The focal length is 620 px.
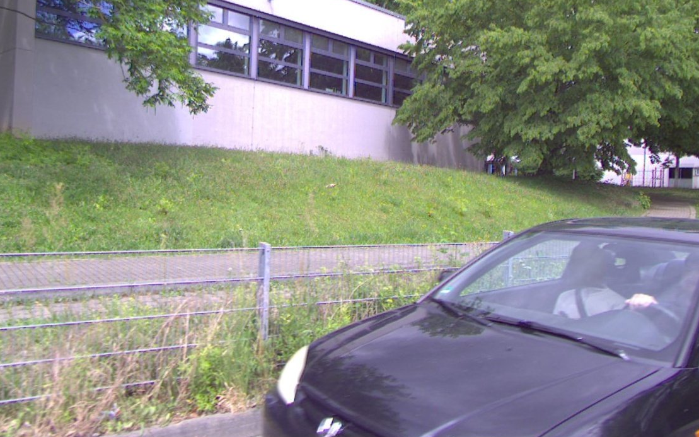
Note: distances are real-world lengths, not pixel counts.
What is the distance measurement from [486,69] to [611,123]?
236 inches

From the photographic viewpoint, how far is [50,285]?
693 cm

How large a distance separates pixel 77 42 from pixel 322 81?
15.8m

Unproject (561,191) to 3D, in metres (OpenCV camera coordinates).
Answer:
(7.90, -1.01, 24.14)

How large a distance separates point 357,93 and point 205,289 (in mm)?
23282

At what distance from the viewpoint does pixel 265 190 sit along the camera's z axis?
14.3m

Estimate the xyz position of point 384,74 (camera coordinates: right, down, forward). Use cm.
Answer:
(174, -708, 3165)

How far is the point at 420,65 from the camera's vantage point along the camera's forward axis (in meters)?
29.2

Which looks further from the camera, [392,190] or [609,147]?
[609,147]

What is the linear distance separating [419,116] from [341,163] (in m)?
12.7

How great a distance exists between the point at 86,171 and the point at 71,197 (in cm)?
132

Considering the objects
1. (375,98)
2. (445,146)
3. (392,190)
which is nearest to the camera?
(392,190)

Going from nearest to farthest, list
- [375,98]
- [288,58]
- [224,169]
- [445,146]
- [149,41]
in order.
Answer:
[149,41], [224,169], [288,58], [375,98], [445,146]

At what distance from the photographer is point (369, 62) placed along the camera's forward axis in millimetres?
30841

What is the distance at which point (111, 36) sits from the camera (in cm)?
1291

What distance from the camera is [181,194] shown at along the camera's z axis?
41.7ft

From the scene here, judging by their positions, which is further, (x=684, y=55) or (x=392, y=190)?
(x=684, y=55)

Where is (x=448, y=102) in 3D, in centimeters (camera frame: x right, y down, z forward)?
(424, -487, 2728)

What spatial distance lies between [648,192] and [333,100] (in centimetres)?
1640

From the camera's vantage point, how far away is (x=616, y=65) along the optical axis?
22.4 meters

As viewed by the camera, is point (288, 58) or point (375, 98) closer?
point (288, 58)

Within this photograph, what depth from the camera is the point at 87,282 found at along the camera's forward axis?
711 cm

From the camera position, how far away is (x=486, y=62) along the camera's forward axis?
88.0ft
